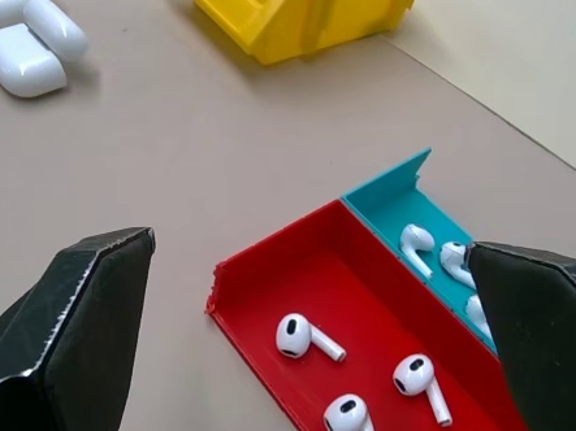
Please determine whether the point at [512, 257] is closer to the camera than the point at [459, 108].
yes
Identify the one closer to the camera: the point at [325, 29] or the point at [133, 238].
the point at [133, 238]
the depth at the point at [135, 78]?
32.6 centimetres
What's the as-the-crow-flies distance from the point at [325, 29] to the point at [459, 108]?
11.2 centimetres
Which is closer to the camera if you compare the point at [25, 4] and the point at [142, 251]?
the point at [142, 251]
